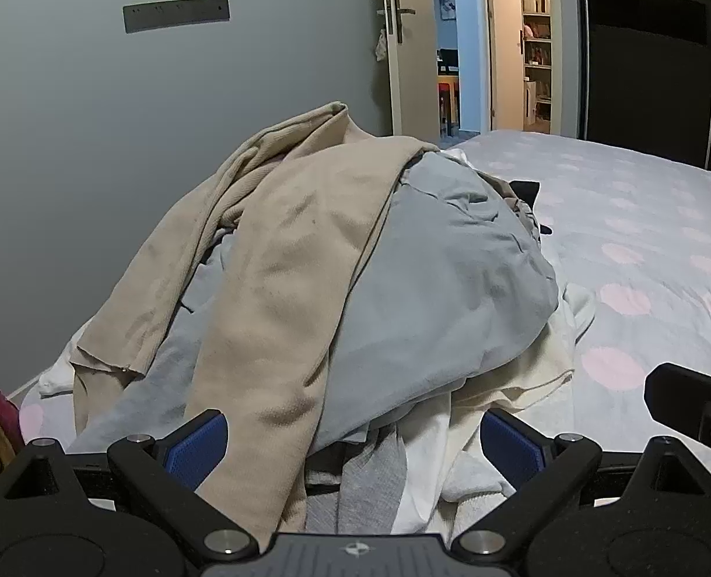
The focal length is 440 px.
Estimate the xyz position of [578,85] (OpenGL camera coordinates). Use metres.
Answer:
(1.255, 1.170, -2.048)

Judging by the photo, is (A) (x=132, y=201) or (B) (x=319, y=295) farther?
(A) (x=132, y=201)

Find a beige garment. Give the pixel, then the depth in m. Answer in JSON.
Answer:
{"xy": [290, 248], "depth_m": 0.271}

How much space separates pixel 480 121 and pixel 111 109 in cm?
324.2

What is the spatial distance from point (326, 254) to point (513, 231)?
15.4 centimetres

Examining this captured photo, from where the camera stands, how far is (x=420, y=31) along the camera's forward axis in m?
2.018

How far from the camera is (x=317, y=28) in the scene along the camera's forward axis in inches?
63.38

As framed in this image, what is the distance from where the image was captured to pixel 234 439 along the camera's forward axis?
212 millimetres

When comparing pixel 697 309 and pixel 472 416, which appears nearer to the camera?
pixel 472 416

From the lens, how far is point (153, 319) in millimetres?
267

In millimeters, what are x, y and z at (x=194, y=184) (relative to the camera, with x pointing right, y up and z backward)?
(-537, 354, -1369)

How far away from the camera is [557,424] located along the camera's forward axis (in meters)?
0.291

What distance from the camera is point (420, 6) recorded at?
1.957 meters

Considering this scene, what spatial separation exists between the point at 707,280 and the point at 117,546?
2.298ft

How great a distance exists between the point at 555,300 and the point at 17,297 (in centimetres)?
124.8

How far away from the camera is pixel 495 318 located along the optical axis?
283 mm

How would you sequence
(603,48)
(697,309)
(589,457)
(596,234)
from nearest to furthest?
1. (589,457)
2. (697,309)
3. (596,234)
4. (603,48)

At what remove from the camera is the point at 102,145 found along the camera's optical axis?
1068mm
